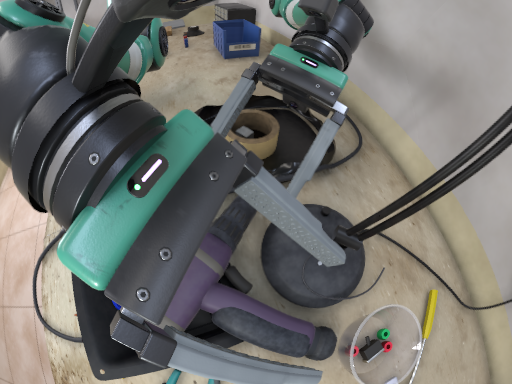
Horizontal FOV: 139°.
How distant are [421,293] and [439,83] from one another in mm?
393

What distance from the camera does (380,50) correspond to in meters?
0.357

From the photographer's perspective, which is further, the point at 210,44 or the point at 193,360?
the point at 210,44

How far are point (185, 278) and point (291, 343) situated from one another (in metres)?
0.140

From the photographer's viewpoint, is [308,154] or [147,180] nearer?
[147,180]

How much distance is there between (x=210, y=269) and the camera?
0.222 metres

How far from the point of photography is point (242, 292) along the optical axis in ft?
0.767

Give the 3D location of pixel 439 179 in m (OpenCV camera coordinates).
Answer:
(0.145, -0.010, 0.122)

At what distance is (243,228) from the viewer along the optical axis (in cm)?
28.1

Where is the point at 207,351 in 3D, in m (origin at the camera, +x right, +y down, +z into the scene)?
(-0.019, 0.062, 0.064)

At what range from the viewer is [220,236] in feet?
0.818

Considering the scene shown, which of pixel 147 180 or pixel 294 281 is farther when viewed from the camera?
pixel 294 281

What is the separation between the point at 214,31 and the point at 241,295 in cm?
98.5

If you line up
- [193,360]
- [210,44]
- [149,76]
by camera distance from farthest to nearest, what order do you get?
[210,44] → [149,76] → [193,360]

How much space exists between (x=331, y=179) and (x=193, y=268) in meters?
0.299

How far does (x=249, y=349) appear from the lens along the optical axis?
226mm

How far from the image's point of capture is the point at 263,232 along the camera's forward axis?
0.325 metres

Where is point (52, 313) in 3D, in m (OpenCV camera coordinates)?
(-0.359, 0.215, 0.200)

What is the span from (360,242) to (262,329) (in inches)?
5.83

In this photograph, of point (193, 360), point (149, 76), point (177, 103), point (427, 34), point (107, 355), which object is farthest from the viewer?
point (149, 76)

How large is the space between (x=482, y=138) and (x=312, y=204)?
0.270 meters

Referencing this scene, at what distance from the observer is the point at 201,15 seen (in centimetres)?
153.4

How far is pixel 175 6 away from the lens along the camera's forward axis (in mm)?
28
